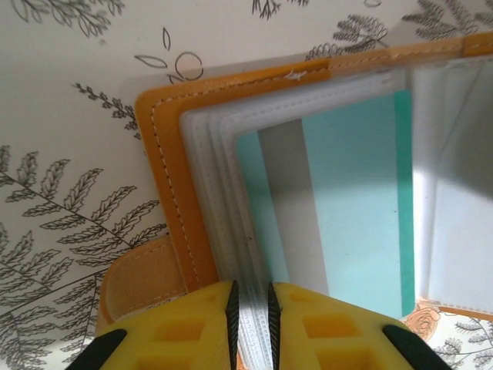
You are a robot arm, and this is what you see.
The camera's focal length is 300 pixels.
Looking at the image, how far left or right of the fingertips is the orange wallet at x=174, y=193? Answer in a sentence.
In the left-right direction, the orange wallet at x=174, y=193 is displaced from the claw by 2.2cm to the left.

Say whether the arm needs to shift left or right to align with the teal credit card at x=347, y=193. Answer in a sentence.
In this image, the teal credit card at x=347, y=193 sits on the gripper's right.

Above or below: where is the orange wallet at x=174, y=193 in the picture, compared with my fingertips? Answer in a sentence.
In the picture, the orange wallet at x=174, y=193 is above the fingertips.

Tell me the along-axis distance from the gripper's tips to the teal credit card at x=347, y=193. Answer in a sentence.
The along-axis distance from the fingertips to the teal credit card at x=347, y=193 works out to 1.1cm.

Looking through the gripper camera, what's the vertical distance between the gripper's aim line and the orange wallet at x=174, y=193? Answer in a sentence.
The up/down move of the end effector in its own frame that lines it up with the orange wallet at x=174, y=193 is 3.4cm up.

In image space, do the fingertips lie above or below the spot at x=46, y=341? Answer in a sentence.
The fingertips appear above the spot at x=46, y=341 in the 2D image.

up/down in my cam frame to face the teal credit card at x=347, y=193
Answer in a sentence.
For the jaws to point directly at the teal credit card at x=347, y=193, the camera frame direction is up.

